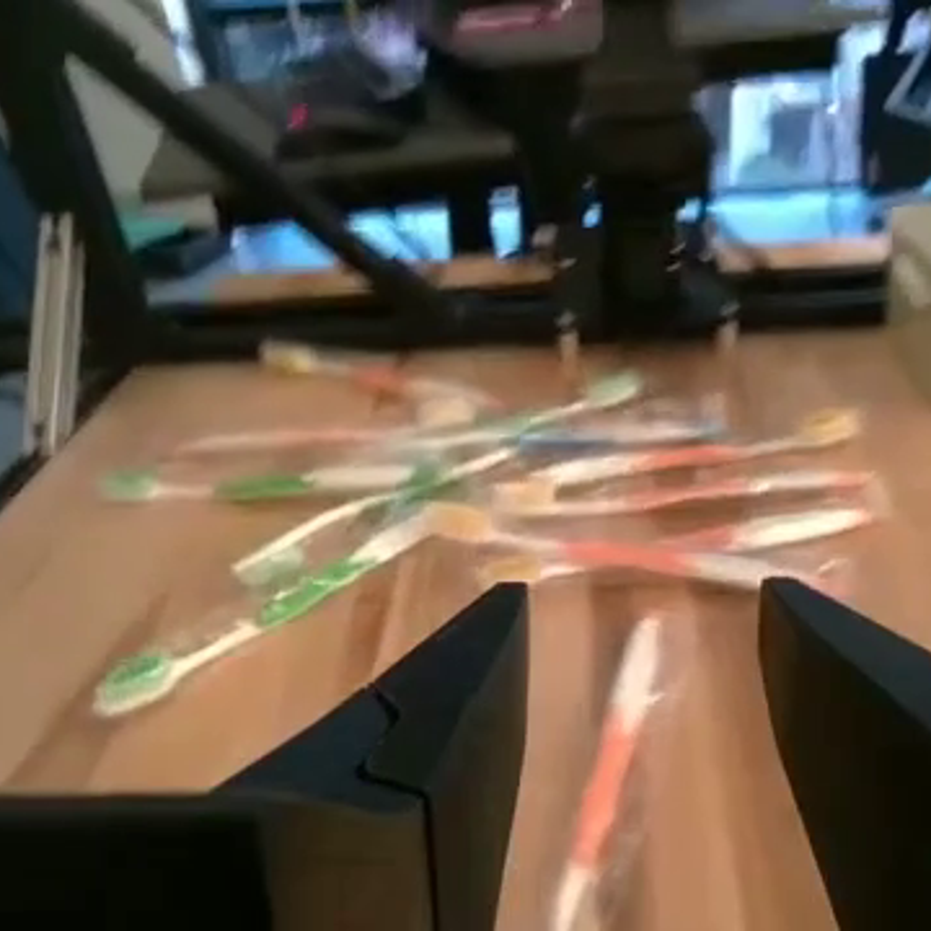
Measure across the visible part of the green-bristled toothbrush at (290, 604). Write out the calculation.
Actual size: about 15.0 cm
Opposite edges: (94, 704), (422, 539)
Size in pixels = sqrt((422 - 94)^2 + (704 - 539)^2) = 367 px
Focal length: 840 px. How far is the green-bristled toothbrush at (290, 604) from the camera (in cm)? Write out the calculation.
Depth = focal length * actual size / size in pixels = 840 * 15.0 / 367 = 34.3 cm
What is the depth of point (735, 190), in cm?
361.0
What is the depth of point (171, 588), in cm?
38.4
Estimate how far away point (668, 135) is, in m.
0.50
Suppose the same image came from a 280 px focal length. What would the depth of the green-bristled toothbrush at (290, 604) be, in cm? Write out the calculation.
Depth = focal length * actual size / size in pixels = 280 * 15.0 / 367 = 11.4 cm
